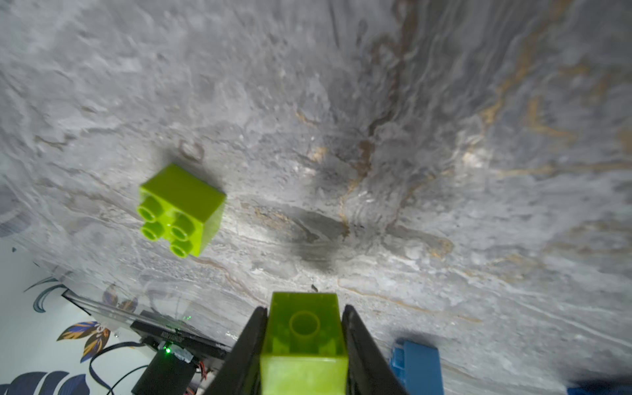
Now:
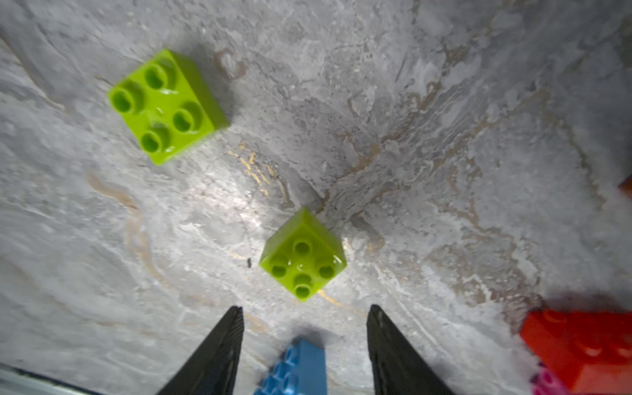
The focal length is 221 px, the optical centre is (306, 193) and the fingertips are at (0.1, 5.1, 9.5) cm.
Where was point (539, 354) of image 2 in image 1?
out of view
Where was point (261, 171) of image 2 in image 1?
[272, 219]
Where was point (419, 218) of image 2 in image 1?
[497, 201]
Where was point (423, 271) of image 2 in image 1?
[549, 264]
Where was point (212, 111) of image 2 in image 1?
[198, 203]
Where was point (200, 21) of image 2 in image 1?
[154, 132]
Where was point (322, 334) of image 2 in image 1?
[426, 337]
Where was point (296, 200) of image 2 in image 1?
[317, 231]
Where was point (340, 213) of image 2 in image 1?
[370, 230]
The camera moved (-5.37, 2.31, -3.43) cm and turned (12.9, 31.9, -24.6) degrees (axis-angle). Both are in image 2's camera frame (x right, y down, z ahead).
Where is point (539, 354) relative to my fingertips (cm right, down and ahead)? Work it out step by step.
In image 1: out of view, so can't triangulate
Depth by eye ~ 12.9 cm
Right of the camera ~ 13.6 cm
Down from the camera ~ 8.8 cm
Offset = (right, down, depth) - fingertips = (13.6, 8.8, 12.9) - (0.1, 5.1, 9.5) = (13.5, 3.7, 3.4) cm
Between the fingers? no
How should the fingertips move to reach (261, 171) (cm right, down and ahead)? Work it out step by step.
In image 1: (272, 219)
Lens distortion: small
Without the rotation = (272, 219) rotated by (-12.9, -31.9, 24.6) degrees = (88, 232)
Parallax in x = 88 - 261 = -173 px
Pixels from centre = 88 - 306 = -218 px
Depth = (focal length * move right - pixels from centre * move ahead) / parallax = (221 * (-5.37) - (-218) * (-3.43)) / (-173) = (-1186.77 - 747.74) / (-173) = -1934.51 / (-173) = 11.2 cm
Right of the camera = (x - centre x) * depth / focal length = (261 - 306) * 11.2 / 221 = -2.3 cm
Down from the camera = (y - centre y) * depth / focal length = (171 - 193) * 11.2 / 221 = -1.1 cm
Offset = (right, down, depth) - fingertips = (-2.3, -1.1, 11.2) - (0.1, 5.1, 9.5) = (-2.4, -6.2, 1.7) cm
Between the fingers? no
